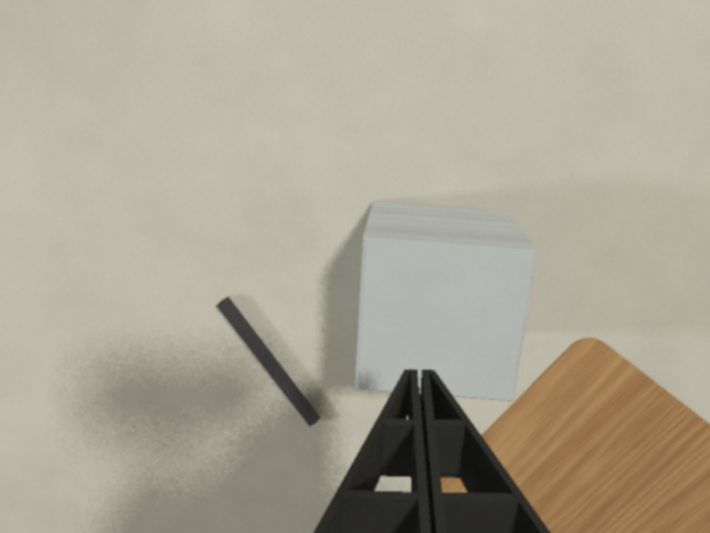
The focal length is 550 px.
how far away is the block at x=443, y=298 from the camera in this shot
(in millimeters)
About 178 millimeters
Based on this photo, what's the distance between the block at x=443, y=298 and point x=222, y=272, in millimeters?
About 107 millimeters
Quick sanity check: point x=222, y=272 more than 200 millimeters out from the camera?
Yes
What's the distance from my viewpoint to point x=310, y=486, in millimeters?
About 275 millimeters
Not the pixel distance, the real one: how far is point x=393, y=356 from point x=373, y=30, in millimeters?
About 120 millimeters
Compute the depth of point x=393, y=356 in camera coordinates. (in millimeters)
About 186 millimeters
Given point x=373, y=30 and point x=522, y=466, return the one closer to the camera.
Point x=373, y=30
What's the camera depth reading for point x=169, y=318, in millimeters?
About 252 millimeters
